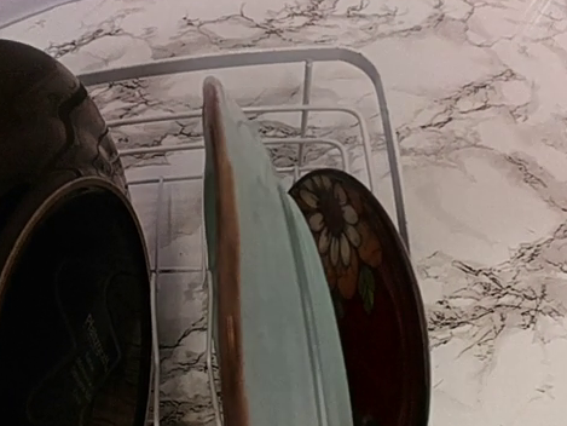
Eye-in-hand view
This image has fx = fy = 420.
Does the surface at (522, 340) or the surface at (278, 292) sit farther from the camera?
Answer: Between the surface at (278, 292) and the surface at (522, 340), the one that lies farther from the camera is the surface at (522, 340).
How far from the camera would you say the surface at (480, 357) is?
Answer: The estimated depth of the surface at (480, 357) from the camera is 24.5 cm.
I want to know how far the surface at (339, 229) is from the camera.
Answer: The surface at (339, 229) appears at a camera distance of 15.9 cm.
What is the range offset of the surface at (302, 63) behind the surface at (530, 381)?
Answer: The extra depth of the surface at (302, 63) over the surface at (530, 381) is 9.0 cm.
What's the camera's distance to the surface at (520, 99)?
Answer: The range from the camera to the surface at (520, 99) is 31.8 cm.
